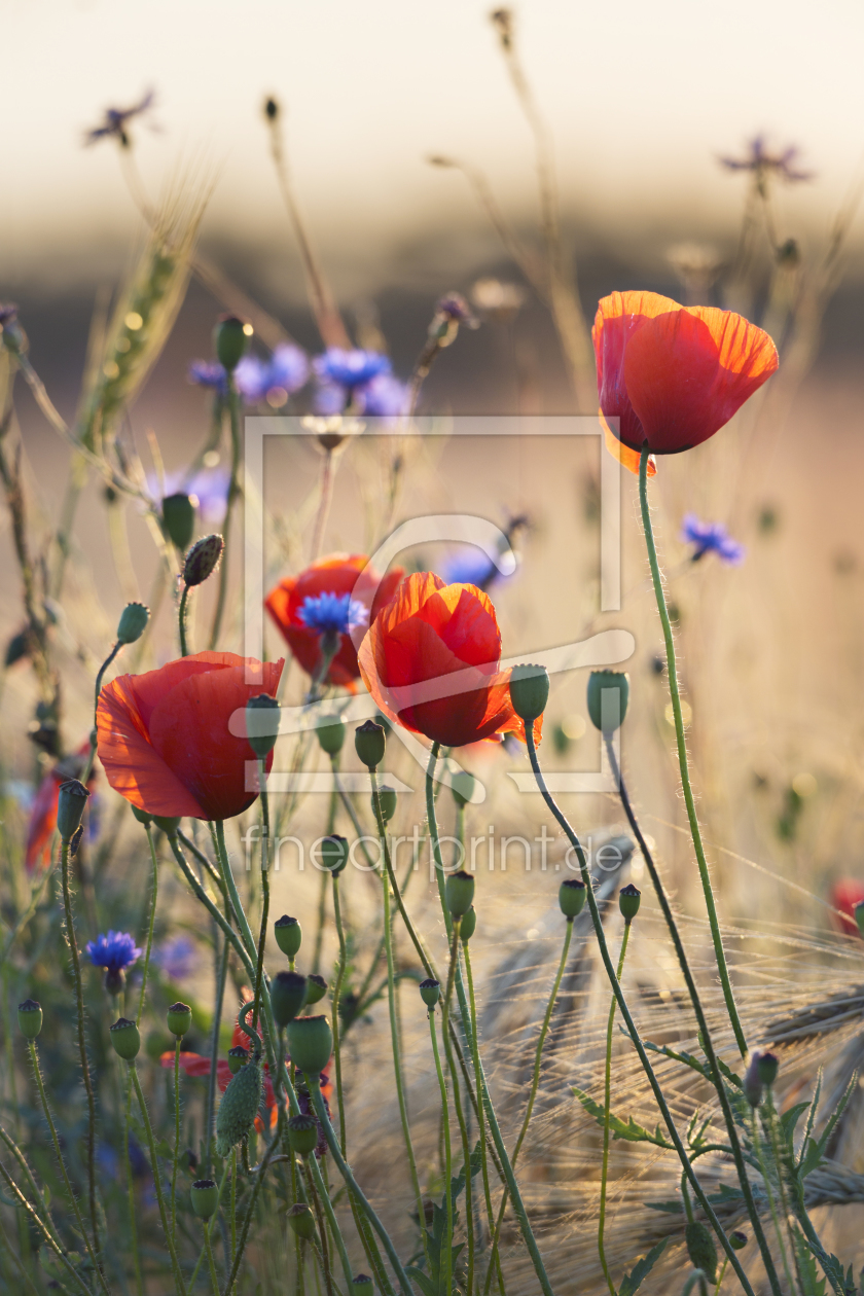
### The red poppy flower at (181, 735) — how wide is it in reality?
Roughly 6.1 centimetres

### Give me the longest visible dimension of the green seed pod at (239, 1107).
Roughly 3.1 centimetres

